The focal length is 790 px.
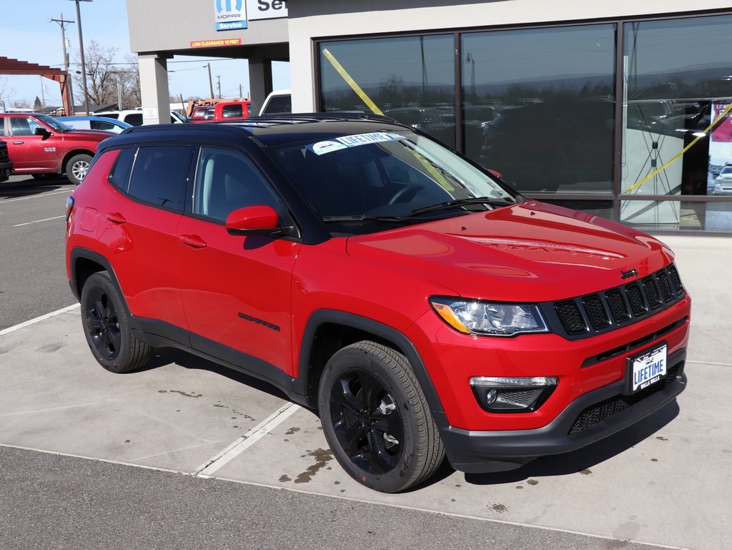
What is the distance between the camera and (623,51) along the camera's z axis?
951 cm

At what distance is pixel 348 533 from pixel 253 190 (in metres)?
1.91

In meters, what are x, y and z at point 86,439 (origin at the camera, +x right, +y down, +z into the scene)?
(-1.61, 0.95, 4.58)

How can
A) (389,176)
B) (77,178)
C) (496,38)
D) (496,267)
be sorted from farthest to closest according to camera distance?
(77,178) > (496,38) > (389,176) > (496,267)

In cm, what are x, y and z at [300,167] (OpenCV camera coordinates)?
(-36, -59, 435)

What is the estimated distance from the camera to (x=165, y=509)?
3.73 m

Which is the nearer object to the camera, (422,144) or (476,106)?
(422,144)

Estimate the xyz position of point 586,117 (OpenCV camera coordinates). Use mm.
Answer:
(2756, -1965, 9914)

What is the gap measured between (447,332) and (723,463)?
5.82ft

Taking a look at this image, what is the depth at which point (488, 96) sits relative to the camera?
33.7ft

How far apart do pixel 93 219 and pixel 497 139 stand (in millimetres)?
6193

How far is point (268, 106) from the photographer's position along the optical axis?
18.2 m

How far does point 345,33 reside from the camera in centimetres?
1057

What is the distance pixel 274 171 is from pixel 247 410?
5.18 feet

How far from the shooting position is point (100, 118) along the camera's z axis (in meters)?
23.2

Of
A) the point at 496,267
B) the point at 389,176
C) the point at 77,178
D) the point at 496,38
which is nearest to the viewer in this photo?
the point at 496,267

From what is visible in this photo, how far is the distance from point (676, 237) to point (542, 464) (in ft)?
21.2

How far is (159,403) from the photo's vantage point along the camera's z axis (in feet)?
16.8

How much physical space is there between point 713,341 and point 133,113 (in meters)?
25.1

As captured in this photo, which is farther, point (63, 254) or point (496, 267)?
point (63, 254)

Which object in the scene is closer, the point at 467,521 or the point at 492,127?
the point at 467,521

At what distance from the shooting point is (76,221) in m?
5.77

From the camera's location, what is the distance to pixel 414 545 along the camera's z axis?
3.36 meters
